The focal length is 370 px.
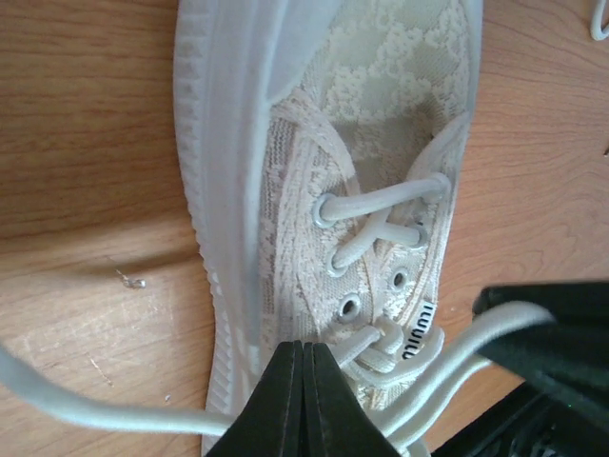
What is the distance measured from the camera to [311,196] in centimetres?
9.1

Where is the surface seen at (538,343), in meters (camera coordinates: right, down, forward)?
(0.051, 0.024, 0.079)

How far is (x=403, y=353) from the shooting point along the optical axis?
0.126m

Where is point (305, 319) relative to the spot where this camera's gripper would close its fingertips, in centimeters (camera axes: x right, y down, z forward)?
(0.1, -1.1, 0.4)

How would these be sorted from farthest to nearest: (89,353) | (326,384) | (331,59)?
(89,353)
(331,59)
(326,384)

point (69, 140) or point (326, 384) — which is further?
point (69, 140)

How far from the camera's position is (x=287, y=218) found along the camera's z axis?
8.9cm

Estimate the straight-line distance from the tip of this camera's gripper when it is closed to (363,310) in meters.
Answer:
0.027

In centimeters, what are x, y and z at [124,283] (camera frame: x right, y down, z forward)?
(-5.7, 1.7, 12.0)

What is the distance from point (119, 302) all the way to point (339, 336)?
7.2 cm

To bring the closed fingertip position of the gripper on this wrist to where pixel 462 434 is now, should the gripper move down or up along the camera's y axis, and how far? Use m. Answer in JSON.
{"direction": "down", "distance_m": 0.147}

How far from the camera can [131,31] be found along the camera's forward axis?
10.2 cm

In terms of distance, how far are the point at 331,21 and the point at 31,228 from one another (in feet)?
0.312

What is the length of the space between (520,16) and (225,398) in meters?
0.234

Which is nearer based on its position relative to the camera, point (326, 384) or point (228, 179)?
point (326, 384)

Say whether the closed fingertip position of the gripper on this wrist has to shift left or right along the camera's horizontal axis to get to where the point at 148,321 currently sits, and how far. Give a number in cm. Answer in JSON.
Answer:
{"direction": "left", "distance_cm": 5.3}

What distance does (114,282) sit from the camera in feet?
0.388

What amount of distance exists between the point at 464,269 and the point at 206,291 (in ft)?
0.564

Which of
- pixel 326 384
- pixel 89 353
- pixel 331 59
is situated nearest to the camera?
pixel 326 384

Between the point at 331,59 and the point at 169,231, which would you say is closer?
the point at 331,59

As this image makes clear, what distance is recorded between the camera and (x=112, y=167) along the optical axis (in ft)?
0.357

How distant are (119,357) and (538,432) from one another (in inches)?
18.15

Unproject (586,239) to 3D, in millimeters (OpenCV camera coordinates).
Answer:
(268, 8, 345)

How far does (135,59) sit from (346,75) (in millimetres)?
60

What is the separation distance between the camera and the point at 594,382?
7.4 centimetres

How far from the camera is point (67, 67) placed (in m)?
0.096

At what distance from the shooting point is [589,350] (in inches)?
2.91
